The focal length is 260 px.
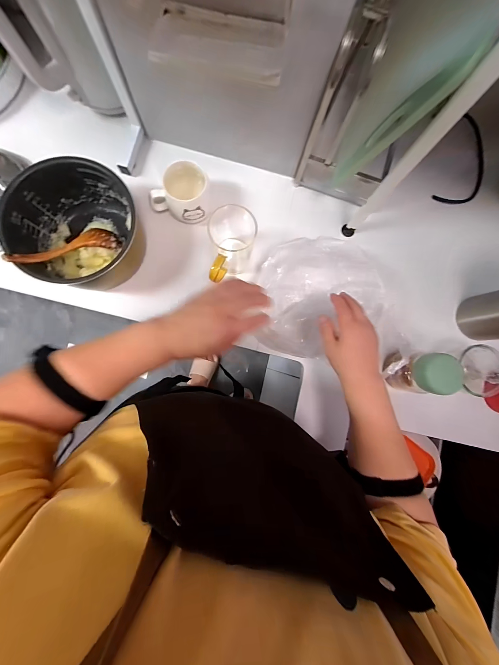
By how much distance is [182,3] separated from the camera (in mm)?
310

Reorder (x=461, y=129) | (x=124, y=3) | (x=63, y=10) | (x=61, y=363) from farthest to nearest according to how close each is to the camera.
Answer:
(x=461, y=129) > (x=63, y=10) > (x=124, y=3) > (x=61, y=363)

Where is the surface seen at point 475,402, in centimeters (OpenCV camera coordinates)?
(47.7, 14.7, 55.6)

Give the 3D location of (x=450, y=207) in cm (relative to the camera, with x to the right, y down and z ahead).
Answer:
(42.6, -26.5, 55.9)

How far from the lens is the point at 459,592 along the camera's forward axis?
254 mm

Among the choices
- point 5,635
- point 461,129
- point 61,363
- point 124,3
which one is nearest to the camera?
point 5,635

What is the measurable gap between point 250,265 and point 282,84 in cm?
27.9

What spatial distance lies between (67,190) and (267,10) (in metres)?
0.413

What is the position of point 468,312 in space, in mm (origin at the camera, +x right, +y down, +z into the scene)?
(461, -43, 555)

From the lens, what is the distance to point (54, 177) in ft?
1.484

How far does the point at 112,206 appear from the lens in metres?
0.514

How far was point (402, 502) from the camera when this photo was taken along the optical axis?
0.346 m

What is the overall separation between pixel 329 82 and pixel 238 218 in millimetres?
236

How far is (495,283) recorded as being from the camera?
0.534 meters

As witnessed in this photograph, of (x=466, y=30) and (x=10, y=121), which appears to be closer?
(x=466, y=30)

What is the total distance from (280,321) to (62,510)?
1.339 ft

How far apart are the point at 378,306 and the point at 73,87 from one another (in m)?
0.710

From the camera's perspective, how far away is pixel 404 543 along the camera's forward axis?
28.5cm

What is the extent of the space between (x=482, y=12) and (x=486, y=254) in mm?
412

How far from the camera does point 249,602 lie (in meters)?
0.148

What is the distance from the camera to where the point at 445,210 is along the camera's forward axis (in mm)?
559

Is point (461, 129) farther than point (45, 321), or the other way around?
point (45, 321)
